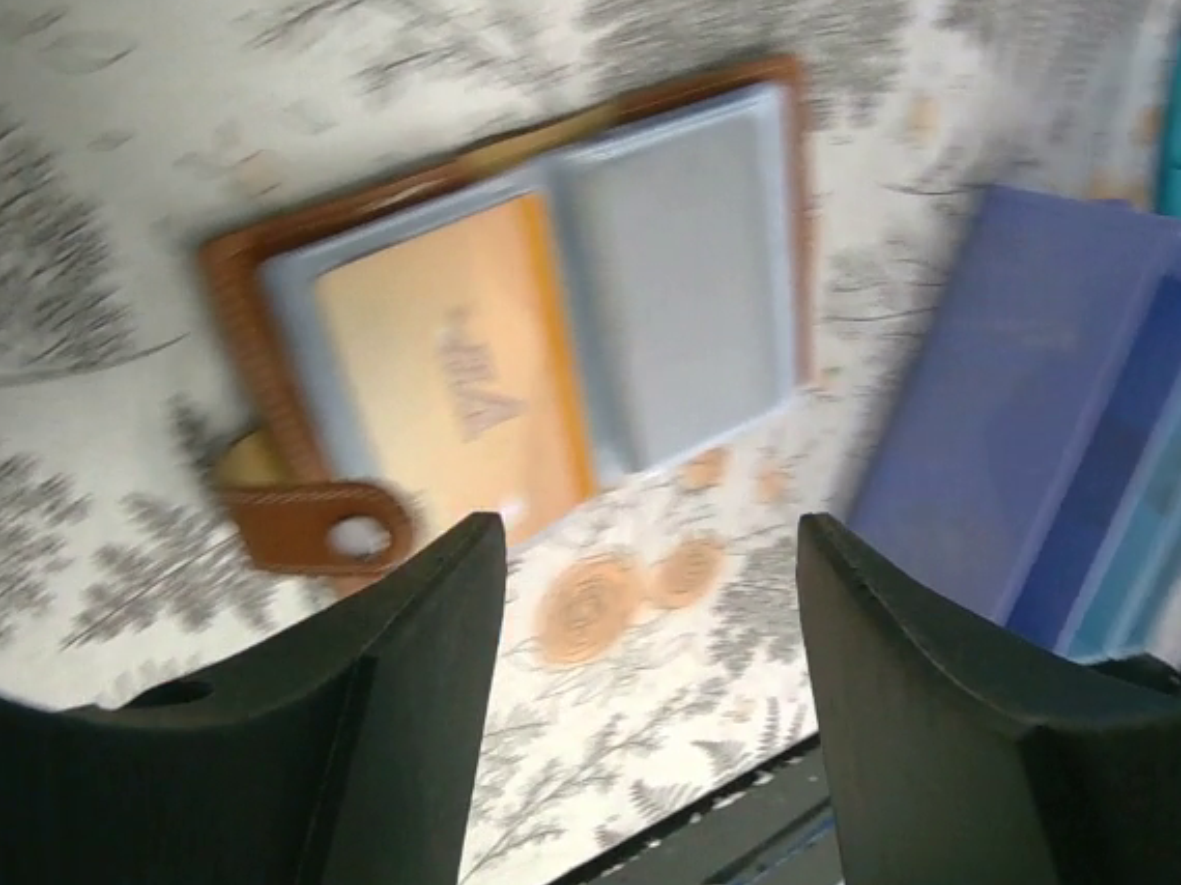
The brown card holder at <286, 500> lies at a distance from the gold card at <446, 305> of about 5 cm.
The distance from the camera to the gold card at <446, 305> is 19 cm.
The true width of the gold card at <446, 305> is 5 cm.
